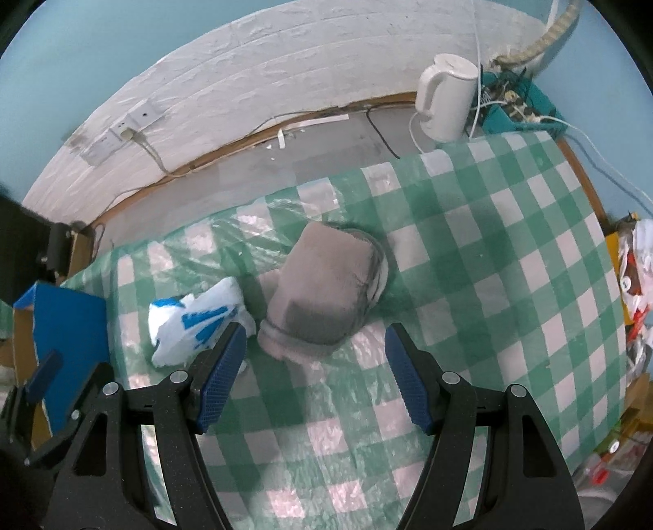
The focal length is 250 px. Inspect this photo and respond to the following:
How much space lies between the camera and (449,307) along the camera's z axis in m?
0.19

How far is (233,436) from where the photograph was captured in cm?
18.7

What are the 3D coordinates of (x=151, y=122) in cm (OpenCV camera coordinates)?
(-47.9, -41.5, 53.4)

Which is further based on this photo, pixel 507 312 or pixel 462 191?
pixel 462 191

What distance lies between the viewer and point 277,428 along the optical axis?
187mm

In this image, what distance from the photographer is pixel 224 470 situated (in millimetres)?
174

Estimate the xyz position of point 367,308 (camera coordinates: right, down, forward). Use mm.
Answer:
(39, 33, 183)

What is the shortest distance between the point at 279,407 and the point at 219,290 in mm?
114

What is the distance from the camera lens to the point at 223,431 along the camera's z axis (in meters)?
0.19

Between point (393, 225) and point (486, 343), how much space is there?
0.14 metres

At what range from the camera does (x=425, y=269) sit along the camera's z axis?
20.3 centimetres

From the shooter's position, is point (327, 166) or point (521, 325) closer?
point (521, 325)

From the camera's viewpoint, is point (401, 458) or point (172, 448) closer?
point (172, 448)

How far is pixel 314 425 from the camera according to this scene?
184 mm

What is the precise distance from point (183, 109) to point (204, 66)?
15.3 cm

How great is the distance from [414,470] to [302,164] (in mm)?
723

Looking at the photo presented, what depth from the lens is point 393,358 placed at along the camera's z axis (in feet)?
0.34
